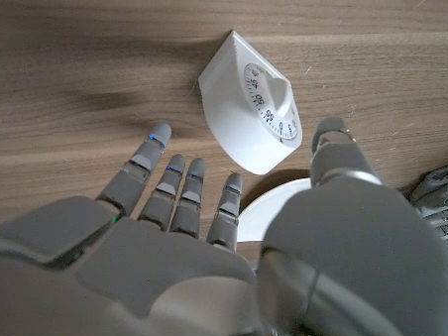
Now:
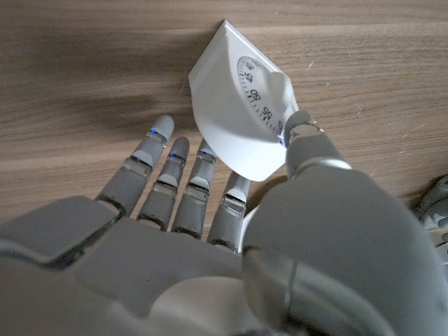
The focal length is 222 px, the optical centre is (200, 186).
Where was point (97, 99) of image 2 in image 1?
[114, 99]
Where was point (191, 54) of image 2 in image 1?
[201, 59]
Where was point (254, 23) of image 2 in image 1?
[259, 33]
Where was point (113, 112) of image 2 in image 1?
[128, 110]
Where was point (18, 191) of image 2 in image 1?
[36, 182]
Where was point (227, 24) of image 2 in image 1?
[235, 34]
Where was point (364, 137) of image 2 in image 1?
[357, 134]
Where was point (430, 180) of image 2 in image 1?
[419, 175]
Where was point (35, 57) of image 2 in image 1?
[61, 62]
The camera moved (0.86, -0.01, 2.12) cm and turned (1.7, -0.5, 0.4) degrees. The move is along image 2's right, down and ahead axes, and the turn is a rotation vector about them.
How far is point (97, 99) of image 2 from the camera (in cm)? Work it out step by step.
Match in image 1: (114, 99)
Lens distortion: small, but non-square pixels can throw off triangulation
Depth ≈ 18.9 cm
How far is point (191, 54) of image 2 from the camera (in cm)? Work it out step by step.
Match in image 1: (201, 59)
Lens distortion: small, but non-square pixels can throw off triangulation
Depth ≈ 17.1 cm
